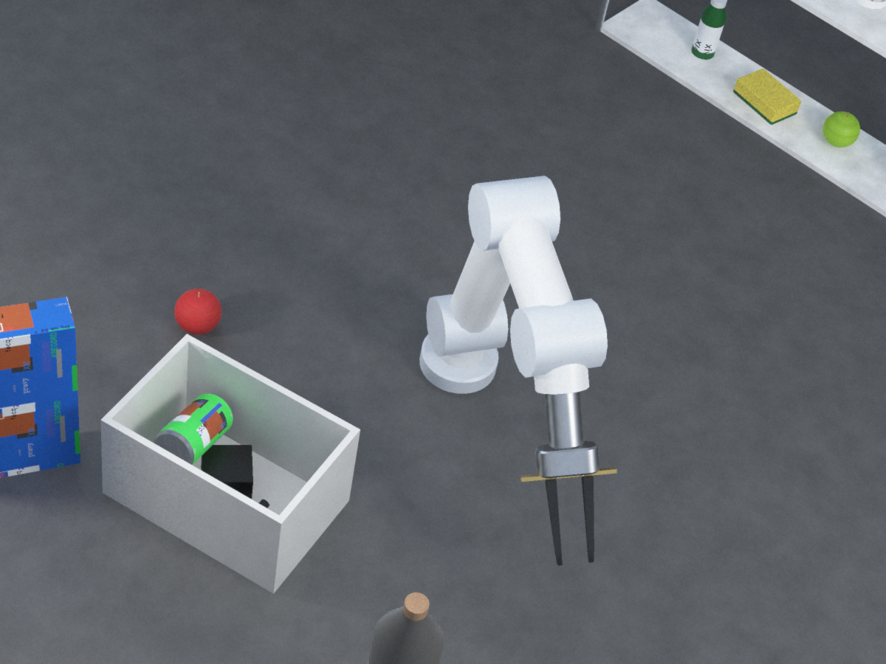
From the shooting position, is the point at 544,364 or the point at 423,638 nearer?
the point at 423,638

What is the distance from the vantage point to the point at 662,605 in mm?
2441

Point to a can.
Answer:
(196, 428)

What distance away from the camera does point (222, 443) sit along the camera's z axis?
252.5 centimetres

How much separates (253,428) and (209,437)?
99 millimetres

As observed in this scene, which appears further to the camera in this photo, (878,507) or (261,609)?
(878,507)

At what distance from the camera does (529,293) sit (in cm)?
225.9

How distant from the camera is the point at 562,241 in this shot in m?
2.925

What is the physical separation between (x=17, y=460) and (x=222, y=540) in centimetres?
33.1

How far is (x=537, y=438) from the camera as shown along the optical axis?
2.619m

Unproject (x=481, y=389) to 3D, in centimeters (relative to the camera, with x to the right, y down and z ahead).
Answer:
(6.2, 9.1, 266.6)

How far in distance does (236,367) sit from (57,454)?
29.4 centimetres

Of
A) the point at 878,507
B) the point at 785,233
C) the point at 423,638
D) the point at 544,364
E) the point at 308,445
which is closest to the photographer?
the point at 423,638

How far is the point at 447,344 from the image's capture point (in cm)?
257.3

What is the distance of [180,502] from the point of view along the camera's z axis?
2341 mm

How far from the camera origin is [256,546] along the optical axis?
230.8 cm

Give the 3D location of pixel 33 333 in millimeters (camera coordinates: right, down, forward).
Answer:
(-546, 1, 2232)

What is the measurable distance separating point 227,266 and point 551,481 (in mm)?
779
